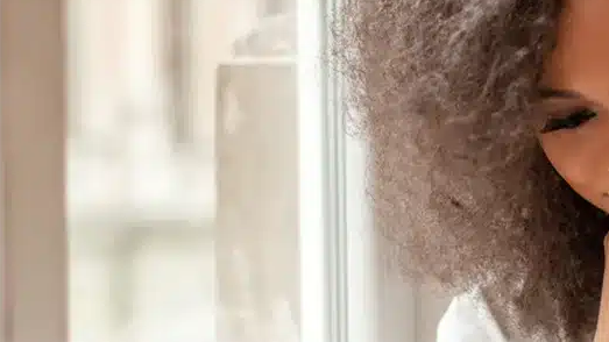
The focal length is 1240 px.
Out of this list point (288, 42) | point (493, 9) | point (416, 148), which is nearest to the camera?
point (493, 9)

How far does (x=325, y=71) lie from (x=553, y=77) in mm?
426

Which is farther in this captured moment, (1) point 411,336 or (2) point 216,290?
(1) point 411,336

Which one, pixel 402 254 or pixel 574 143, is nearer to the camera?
pixel 574 143

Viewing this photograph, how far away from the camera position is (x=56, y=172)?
0.87 m

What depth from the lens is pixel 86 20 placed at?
0.99 m

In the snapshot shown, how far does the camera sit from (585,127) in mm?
908

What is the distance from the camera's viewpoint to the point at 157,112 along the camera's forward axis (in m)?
1.06

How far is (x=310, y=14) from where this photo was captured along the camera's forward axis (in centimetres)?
130

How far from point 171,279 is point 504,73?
356 mm

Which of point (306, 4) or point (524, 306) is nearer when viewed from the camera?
point (524, 306)

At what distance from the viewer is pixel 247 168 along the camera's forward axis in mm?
1186

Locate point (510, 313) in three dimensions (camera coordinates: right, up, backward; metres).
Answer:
(0.18, -0.13, -1.08)

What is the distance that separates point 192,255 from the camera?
3.61ft

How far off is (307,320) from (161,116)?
33 cm

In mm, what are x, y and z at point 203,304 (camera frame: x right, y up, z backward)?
(-89, -119, -1116)

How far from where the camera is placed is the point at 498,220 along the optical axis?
106 centimetres

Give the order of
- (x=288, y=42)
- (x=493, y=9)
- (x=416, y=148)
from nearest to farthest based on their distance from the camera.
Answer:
1. (x=493, y=9)
2. (x=416, y=148)
3. (x=288, y=42)

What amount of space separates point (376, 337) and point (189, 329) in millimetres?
273

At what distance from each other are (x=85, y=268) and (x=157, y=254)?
0.09 meters

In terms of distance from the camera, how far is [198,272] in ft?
3.65

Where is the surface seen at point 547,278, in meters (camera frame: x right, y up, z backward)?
(0.21, -0.09, -1.07)

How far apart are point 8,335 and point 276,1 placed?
1.73ft
